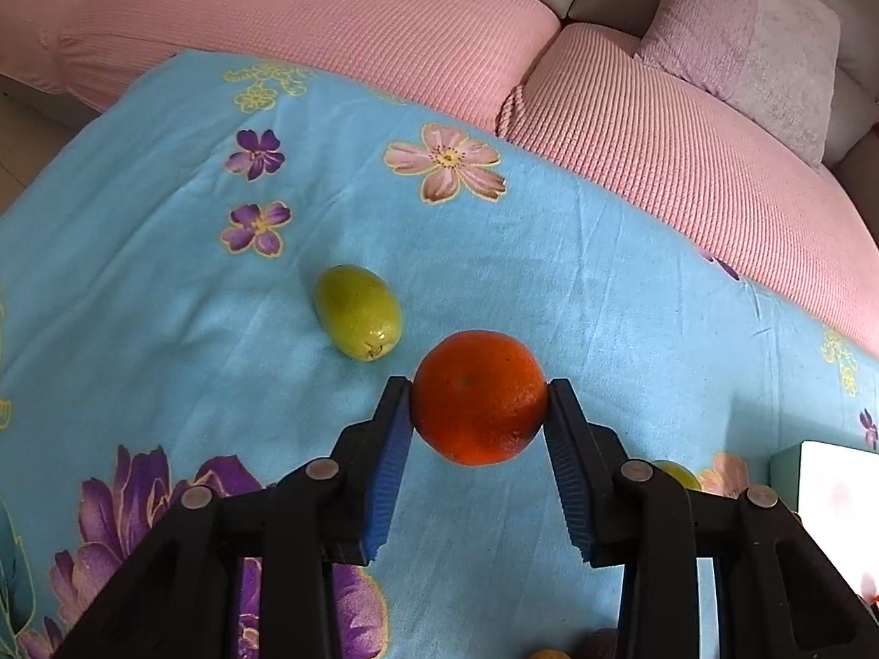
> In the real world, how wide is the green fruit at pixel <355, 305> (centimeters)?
The green fruit at pixel <355, 305>: about 3.7 cm.
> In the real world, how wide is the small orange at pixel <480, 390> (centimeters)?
The small orange at pixel <480, 390>: about 3.6 cm.
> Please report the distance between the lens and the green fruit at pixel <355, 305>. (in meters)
Roughly 0.197 m.
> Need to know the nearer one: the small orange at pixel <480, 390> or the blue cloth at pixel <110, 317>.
The small orange, I think.
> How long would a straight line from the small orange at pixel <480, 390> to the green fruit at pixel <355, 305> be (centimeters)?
About 10.9 cm.
